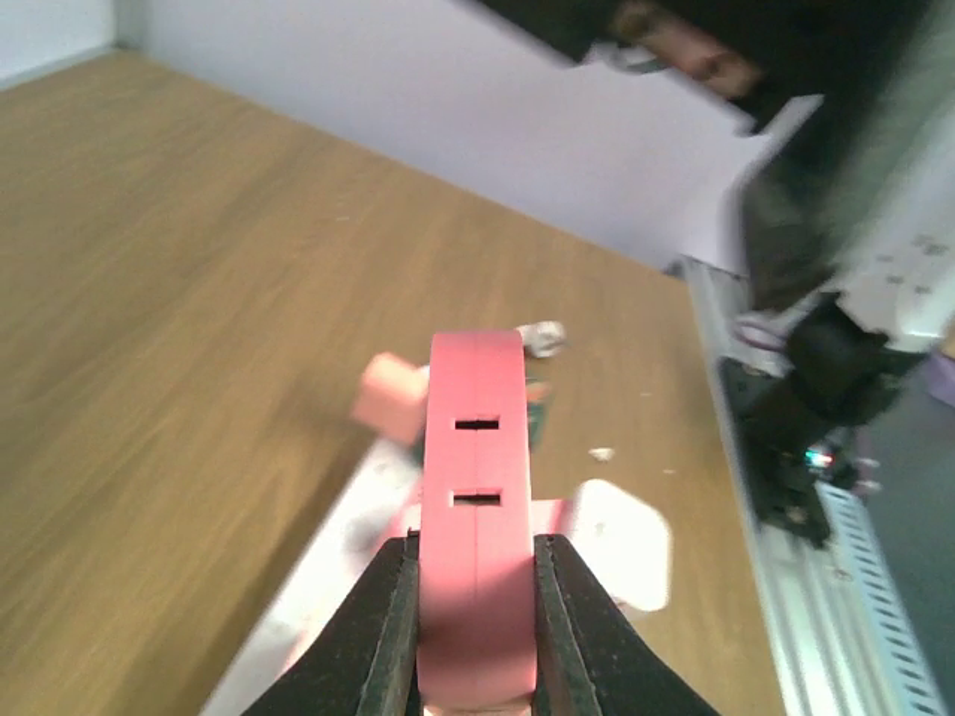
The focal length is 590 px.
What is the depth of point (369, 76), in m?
0.67
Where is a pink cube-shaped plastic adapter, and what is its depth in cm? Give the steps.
Location: (393, 394)
Endpoints: (377, 431), (411, 364)
Span in pixels = sqrt((411 - 377)^2 + (431 - 364)^2) = 75 px
Real span: about 4.2 cm
Depth = focal length * real span / span in pixels = 590 * 4.2 / 75 = 33.0 cm
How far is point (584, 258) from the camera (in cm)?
66.9
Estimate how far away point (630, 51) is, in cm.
15.3
